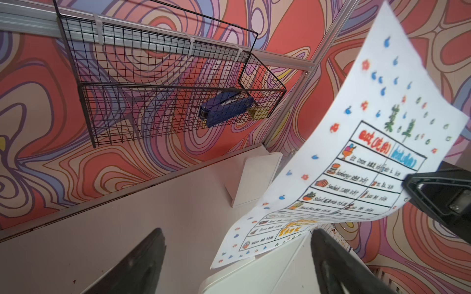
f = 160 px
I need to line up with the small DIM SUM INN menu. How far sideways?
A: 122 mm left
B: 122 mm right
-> B: 122 mm right
